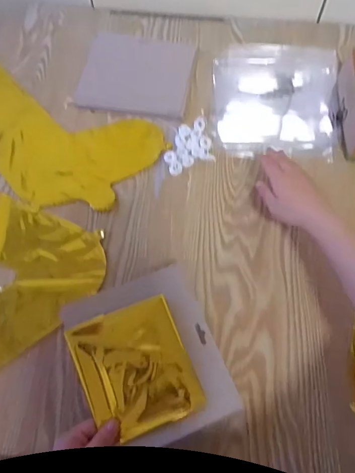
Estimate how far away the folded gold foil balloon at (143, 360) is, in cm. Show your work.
Edges: (108, 313), (156, 428)
Actual size ≈ 15.0 cm
Size in pixels = √((156 − 108)² + (428 − 313)²) = 125 px
Focal length ≈ 380 px
Depth = focal length × actual size / size in pixels = 380 × 15.0 / 125 = 45.6 cm
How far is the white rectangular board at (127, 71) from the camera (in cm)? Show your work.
Edges: (83, 68), (189, 84)
Actual size ≈ 19.3 cm
Size in pixels = √((189 − 83)² + (84 − 68)²) = 107 px
Depth = focal length × actual size / size in pixels = 380 × 19.3 / 107 = 68.5 cm
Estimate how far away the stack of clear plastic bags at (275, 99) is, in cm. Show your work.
Edges: (212, 79), (336, 79)
Actual size ≈ 21.5 cm
Size in pixels = 336 − 212 = 124 px
Depth = focal length × actual size / size in pixels = 380 × 21.5 / 124 = 65.9 cm
